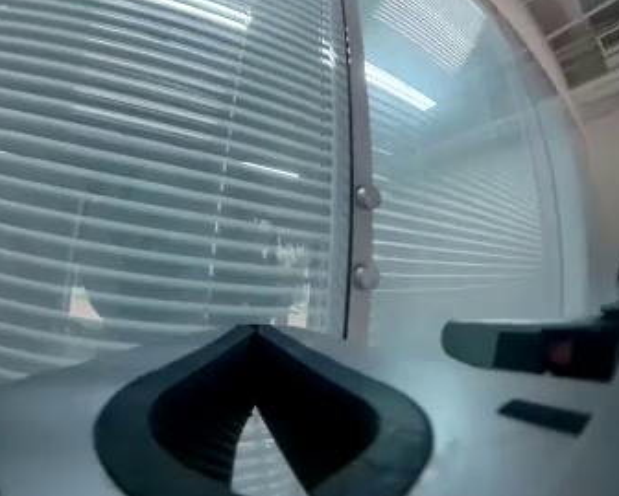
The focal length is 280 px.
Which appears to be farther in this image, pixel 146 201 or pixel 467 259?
pixel 467 259

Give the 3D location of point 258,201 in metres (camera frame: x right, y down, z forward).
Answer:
(-0.058, -0.053, 0.316)

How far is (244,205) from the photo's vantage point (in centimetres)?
30.6

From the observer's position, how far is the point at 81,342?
21.4 centimetres

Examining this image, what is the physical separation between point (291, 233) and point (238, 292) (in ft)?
0.311

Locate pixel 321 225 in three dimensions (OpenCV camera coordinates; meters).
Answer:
(0.016, -0.028, 0.363)

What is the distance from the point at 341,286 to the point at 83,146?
0.333 meters

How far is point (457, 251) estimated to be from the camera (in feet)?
1.762

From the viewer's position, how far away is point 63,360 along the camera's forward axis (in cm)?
20.3

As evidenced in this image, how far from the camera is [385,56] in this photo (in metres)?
0.460

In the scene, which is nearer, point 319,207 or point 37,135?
point 37,135

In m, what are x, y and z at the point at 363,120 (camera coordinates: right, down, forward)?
(0.082, -0.174, 0.367)

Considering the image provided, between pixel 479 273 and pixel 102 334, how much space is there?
26.22 inches

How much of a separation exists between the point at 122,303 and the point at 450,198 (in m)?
0.565

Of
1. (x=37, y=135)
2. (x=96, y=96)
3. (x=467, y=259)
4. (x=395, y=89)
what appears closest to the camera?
(x=37, y=135)

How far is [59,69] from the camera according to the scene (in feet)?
0.593

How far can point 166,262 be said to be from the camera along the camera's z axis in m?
0.259

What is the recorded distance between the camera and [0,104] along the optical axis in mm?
149

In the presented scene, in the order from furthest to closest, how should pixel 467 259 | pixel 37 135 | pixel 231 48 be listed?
pixel 467 259 > pixel 231 48 > pixel 37 135

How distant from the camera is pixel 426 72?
21.02 inches

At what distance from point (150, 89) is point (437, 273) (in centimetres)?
52.5

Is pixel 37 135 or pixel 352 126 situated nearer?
pixel 37 135

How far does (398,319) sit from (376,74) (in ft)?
1.354
